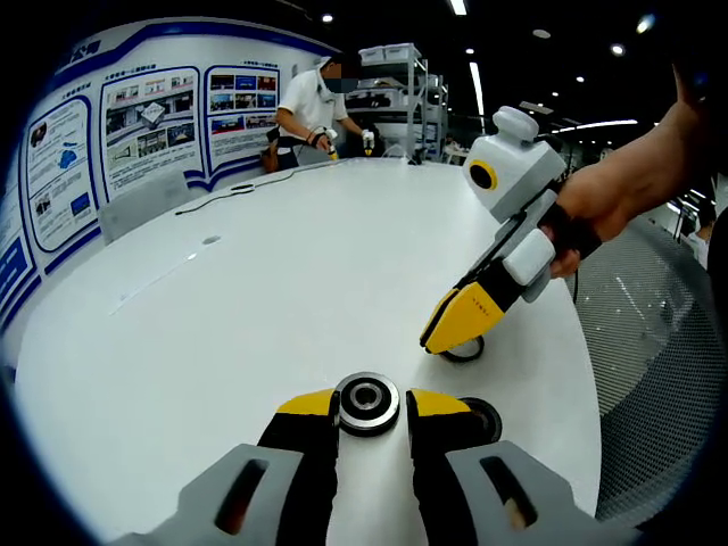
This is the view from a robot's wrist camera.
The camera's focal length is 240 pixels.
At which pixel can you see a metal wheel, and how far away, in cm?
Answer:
(366, 403), 13.3 centimetres
